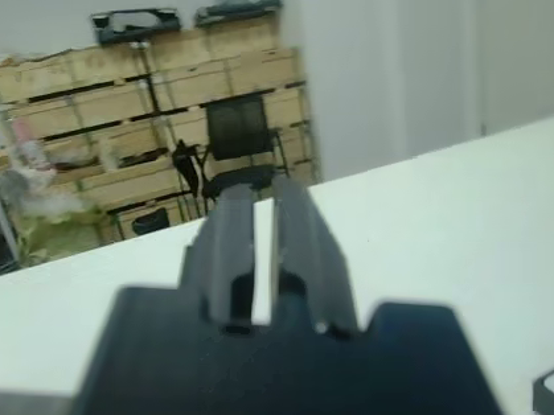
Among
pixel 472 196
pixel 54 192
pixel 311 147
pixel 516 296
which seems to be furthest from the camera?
pixel 311 147

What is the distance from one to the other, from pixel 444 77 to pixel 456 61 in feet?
0.348

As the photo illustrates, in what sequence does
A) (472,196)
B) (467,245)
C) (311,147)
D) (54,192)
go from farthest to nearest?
1. (311,147)
2. (54,192)
3. (472,196)
4. (467,245)

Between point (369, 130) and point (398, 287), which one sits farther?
point (369, 130)

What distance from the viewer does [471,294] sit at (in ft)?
1.109

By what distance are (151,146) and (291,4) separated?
54.38 inches

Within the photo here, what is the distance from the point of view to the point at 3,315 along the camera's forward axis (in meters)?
0.480

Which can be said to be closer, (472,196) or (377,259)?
(377,259)

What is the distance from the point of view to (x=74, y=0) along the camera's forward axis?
9.239 ft

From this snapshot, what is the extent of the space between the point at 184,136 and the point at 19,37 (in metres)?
1.375

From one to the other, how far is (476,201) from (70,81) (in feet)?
9.452

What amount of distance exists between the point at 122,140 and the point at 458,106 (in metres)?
2.311

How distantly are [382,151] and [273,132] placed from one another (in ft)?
2.544

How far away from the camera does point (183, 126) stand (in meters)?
2.910

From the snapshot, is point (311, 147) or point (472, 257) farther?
point (311, 147)

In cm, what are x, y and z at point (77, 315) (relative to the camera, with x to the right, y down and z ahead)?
(-23.3, 12.6, 44.1)

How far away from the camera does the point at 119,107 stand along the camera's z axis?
2803mm

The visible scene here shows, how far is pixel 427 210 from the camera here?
52.9 centimetres

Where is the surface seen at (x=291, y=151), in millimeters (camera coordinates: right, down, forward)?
(113, -440, 3084)

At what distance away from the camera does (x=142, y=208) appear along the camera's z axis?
109.47 inches

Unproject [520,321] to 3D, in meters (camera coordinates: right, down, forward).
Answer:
(0.181, 0.086, 0.293)

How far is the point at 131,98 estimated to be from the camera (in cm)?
280.5

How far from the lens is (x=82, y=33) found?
2.878m
